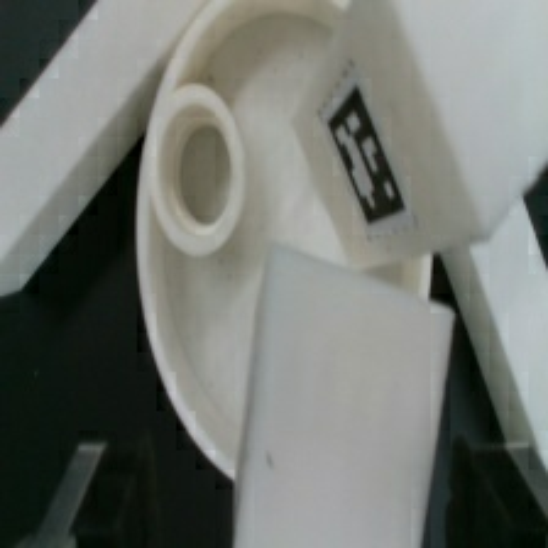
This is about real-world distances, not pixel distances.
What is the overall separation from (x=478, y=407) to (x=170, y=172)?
137 millimetres

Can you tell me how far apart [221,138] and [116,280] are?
0.06 metres

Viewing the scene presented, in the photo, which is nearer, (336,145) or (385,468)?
(385,468)

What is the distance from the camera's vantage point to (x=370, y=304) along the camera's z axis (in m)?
0.07

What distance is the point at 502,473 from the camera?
0.243 feet

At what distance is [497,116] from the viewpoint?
0.229ft

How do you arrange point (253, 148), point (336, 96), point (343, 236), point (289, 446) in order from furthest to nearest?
point (253, 148), point (343, 236), point (336, 96), point (289, 446)

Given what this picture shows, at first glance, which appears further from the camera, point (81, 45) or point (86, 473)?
point (81, 45)

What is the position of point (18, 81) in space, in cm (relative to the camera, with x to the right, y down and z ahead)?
(-10.6, -4.3, 15.8)

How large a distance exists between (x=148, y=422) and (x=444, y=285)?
128mm

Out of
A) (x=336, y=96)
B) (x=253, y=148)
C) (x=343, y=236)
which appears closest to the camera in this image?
(x=336, y=96)

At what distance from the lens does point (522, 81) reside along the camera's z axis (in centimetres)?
7.0

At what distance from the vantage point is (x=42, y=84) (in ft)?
0.42

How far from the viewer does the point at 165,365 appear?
13.3 centimetres

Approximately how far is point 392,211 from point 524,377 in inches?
2.90

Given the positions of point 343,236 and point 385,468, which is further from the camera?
point 343,236

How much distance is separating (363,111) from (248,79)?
7.0 cm

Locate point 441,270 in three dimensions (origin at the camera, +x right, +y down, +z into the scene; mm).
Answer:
(68, 0, 161)

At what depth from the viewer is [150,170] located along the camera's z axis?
12.9 centimetres

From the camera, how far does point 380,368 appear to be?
7.1cm

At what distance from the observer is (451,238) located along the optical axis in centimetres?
8.0

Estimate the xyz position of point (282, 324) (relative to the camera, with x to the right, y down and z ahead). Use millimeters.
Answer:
(1, 6, 70)
